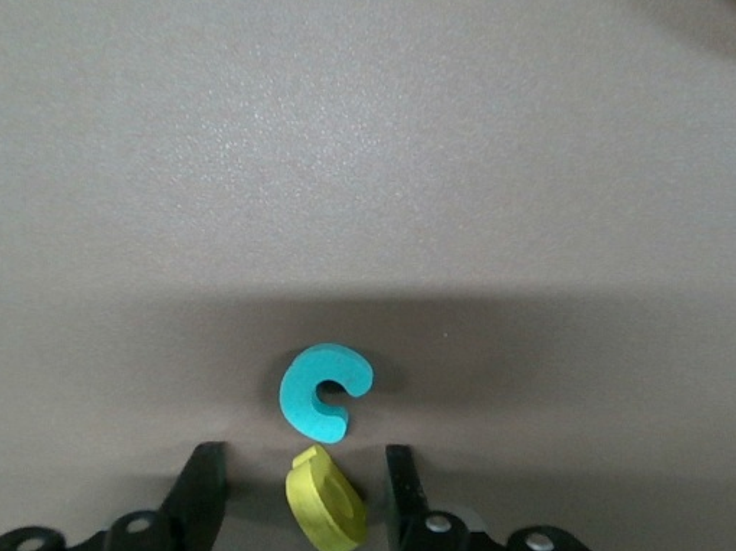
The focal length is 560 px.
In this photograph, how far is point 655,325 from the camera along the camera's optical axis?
15.4 cm

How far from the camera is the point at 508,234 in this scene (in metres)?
0.151

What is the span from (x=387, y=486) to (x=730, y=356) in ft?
0.324

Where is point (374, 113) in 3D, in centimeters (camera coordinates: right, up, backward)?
(0.2, 4.3, -14.8)

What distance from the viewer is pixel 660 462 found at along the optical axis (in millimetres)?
158

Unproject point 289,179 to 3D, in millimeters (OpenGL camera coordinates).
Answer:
(-21, 26, -149)

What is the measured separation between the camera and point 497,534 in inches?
6.24

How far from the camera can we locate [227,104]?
0.481ft

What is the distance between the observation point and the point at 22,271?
0.488 feet

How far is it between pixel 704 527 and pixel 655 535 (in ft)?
0.044

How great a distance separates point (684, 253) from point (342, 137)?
9.6 centimetres

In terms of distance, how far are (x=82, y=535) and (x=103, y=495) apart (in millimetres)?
13

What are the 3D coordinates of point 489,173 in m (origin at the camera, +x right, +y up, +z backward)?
(0.032, 0.027, -0.150)

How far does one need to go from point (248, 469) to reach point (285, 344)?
0.121 ft

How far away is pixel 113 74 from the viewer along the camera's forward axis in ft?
0.475

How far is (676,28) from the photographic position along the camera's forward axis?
0.485 ft

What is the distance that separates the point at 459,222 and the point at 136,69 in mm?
96

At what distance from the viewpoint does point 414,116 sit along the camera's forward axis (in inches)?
5.83
